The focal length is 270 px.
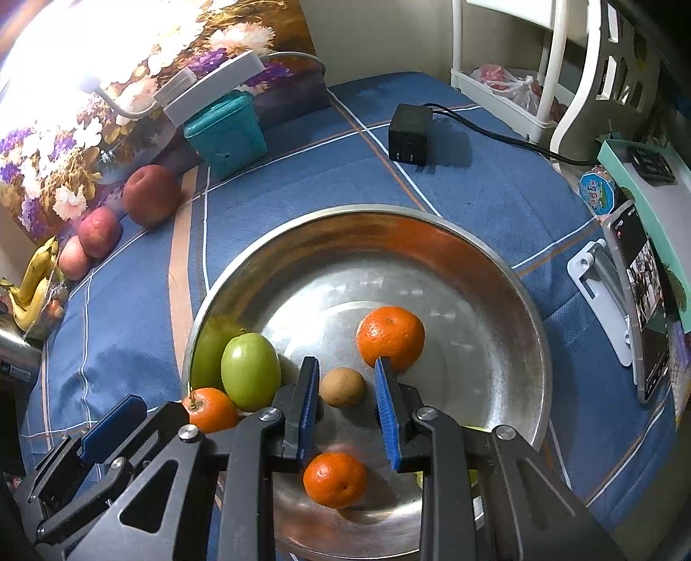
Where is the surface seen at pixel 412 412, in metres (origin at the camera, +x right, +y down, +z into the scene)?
(0.023, 0.038, 0.080)

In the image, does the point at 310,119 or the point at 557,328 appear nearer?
the point at 557,328

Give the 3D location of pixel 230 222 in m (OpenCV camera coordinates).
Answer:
(-0.112, -0.074, 0.237)

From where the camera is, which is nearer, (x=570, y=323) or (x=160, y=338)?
(x=570, y=323)

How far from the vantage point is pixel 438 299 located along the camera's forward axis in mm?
178

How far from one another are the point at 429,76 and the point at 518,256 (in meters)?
0.384

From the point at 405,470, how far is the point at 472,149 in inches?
11.80

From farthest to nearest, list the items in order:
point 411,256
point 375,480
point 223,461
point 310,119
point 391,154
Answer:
1. point 310,119
2. point 391,154
3. point 411,256
4. point 375,480
5. point 223,461

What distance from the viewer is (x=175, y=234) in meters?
0.248

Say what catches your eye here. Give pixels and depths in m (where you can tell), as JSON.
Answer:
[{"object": "black adapter", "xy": [408, 133], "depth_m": 0.203}, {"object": "white power strip", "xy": [207, 86]}, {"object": "white rack", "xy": [548, 77]}]

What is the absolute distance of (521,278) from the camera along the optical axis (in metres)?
0.174

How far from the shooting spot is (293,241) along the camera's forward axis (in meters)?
0.187

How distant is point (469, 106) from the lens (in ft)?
0.902

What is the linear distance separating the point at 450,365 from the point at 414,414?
0.095m

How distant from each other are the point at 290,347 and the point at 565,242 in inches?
10.16

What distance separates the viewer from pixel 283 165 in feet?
0.859

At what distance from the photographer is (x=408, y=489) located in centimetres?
13.3

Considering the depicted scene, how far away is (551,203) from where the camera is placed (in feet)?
0.641
